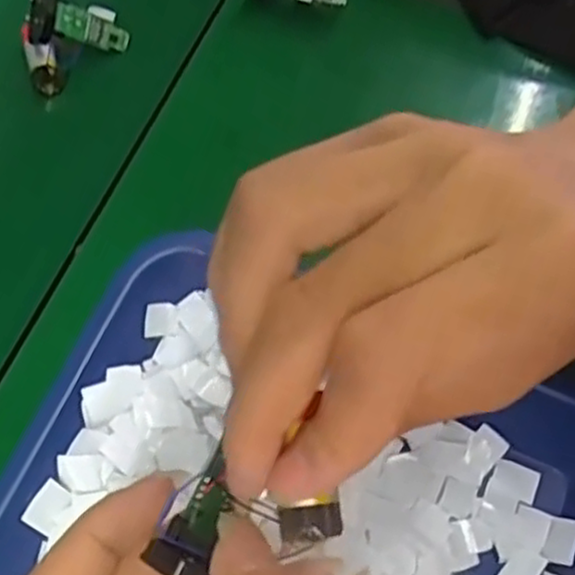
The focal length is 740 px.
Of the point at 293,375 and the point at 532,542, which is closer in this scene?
the point at 293,375

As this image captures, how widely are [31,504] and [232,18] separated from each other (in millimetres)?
278

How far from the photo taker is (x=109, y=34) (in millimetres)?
414

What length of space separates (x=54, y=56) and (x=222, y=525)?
1.022 feet

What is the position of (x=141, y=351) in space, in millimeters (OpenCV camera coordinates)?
(-67, 29, 332)

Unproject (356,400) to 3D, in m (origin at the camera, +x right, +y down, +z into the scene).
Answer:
(0.013, 0.022, 0.144)

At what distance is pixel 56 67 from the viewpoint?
410 millimetres

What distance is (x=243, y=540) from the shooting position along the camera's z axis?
0.576 feet

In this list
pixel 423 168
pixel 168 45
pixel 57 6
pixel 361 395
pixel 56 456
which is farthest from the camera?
pixel 168 45

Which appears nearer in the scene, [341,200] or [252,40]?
[341,200]

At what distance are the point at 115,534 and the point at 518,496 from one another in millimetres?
210

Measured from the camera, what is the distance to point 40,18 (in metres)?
0.392

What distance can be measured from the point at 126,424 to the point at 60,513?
46mm

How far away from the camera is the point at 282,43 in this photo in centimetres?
42.7

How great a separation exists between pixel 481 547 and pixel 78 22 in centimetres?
33.0

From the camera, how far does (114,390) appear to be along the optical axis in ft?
1.037

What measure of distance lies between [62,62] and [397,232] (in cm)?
31.9

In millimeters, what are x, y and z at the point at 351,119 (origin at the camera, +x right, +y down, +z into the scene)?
(36, -95, 434)

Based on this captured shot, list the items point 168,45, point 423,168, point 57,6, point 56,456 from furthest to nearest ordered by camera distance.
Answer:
point 168,45 → point 57,6 → point 56,456 → point 423,168

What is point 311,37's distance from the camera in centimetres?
43.0

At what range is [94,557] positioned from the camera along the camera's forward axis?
0.561 ft

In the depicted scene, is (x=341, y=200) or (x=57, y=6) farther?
(x=57, y=6)

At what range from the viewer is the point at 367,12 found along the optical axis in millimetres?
432
